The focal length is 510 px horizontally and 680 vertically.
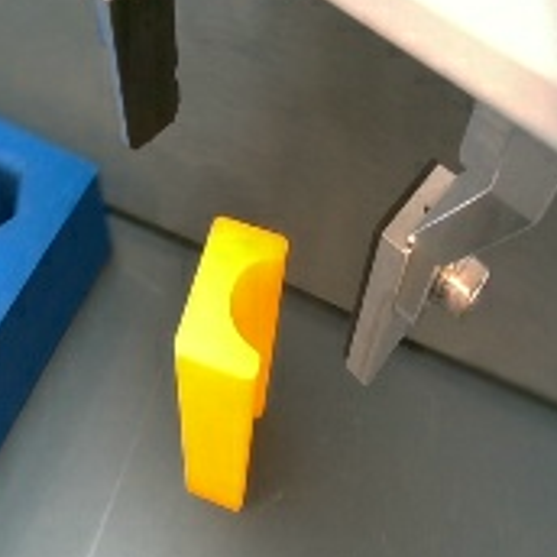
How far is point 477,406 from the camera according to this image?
28.2 centimetres

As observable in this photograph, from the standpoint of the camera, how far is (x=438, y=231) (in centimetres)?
10.8

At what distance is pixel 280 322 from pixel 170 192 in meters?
0.088

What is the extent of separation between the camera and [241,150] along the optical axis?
29.2cm

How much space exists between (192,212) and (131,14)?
0.172 m

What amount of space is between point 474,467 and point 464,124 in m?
0.132

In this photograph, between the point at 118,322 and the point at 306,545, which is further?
the point at 118,322

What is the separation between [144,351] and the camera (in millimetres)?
276

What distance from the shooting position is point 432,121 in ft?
0.897

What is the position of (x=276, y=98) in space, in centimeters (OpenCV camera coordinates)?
(-0.2, -7.4, 28.5)

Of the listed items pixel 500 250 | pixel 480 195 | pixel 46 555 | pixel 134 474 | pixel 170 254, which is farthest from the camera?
pixel 170 254

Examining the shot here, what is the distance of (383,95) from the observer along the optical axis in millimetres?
276

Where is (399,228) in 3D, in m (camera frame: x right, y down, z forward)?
(0.027, -0.008, 0.117)

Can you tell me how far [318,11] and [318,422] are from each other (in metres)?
0.163

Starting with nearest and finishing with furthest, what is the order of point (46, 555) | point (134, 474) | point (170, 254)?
point (46, 555) → point (134, 474) → point (170, 254)

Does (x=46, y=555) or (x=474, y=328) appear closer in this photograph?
(x=46, y=555)

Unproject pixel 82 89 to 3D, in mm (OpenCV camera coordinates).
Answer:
(-121, -88, 304)

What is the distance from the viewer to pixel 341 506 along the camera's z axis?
248 mm

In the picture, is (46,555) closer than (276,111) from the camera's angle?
Yes

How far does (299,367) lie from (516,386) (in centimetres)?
11.6

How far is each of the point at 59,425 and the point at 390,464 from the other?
17.1cm

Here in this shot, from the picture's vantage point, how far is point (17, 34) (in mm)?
307

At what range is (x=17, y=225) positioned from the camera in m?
0.243
